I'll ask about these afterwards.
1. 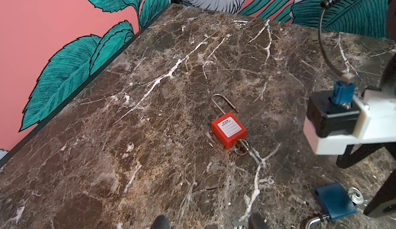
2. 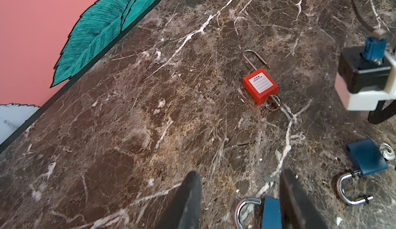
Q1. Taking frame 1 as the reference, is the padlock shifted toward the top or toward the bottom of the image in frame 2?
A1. toward the top

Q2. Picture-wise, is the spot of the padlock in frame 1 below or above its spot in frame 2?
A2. below

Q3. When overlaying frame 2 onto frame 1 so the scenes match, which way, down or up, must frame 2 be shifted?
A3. down

